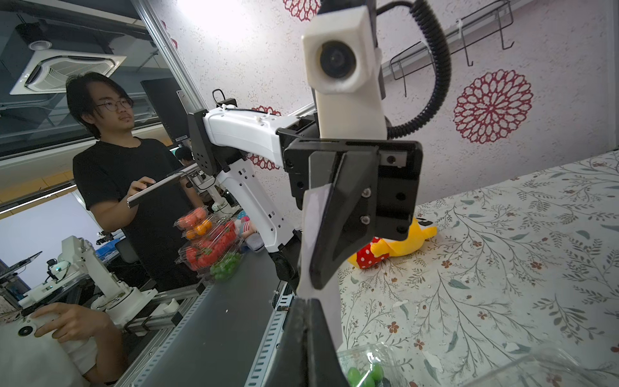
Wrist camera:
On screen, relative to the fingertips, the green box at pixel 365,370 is lower.
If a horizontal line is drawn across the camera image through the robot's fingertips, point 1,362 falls below it.
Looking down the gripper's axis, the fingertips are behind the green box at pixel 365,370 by 9.7 cm.
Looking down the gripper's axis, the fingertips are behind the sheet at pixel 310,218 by 3.2 cm.
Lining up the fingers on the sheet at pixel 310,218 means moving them 0.1 cm to the right and 2.5 cm up.
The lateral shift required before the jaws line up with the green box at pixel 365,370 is 7.7 cm to the right.
